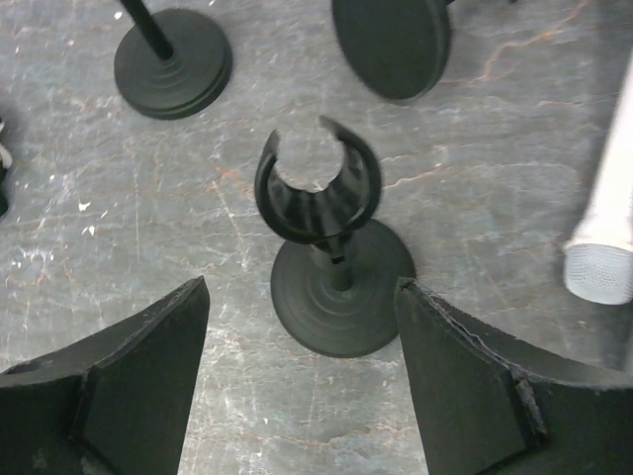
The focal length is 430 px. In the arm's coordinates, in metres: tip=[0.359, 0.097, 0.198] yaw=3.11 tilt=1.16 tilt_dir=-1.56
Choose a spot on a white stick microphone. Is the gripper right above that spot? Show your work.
White stick microphone: at (625, 188)
Spot straight below the gripper: (330, 323)
Error right in the image ≈ 0.208 m
Error up in the image ≈ 0.088 m
Image right, in the arm's axes = (cos(yaw), sin(yaw)) = (cos(3.11), sin(3.11)) = (-1.000, 0.032)
Image up, in the arm's axes = (-sin(yaw), cos(yaw)) = (-0.032, -1.000)
Move = error right × image right + error up × image up = 0.208 × (-1.000, 0.032) + 0.088 × (-0.032, -1.000) = (-0.211, -0.081) m
Target = tip + move = (0.359, 0.097) + (-0.211, -0.081) = (0.148, 0.016) m
Length of the move = √((-0.211)² + (-0.081)²) = 0.226 m
Lined up (within 0.02 m)? 0.226 ≥ 0.02, so no
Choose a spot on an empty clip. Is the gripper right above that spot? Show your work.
Empty clip: at (320, 198)
Spot straight below the gripper: (330, 323)
Error right in the image ≈ 0.008 m (as if seen from straight overhead; perspective puts the point's pixel left of the landing spot)
Error up in the image ≈ 0.029 m
Image right, in the arm's axes = (cos(yaw), sin(yaw)) = (cos(3.11), sin(3.11)) = (-1.000, 0.032)
Image up, in the arm's axes = (-sin(yaw), cos(yaw)) = (-0.032, -1.000)
Move = error right × image right + error up × image up = 0.008 × (-1.000, 0.032) + 0.029 × (-0.032, -1.000) = (-0.009, -0.029) m
Target = tip + move = (0.359, 0.097) + (-0.009, -0.029) = (0.350, 0.068) m
Length of the move = √((-0.009)² + (-0.029)²) = 0.030 m
Lined up (within 0.02 m)? 0.030 ≥ 0.02, so no
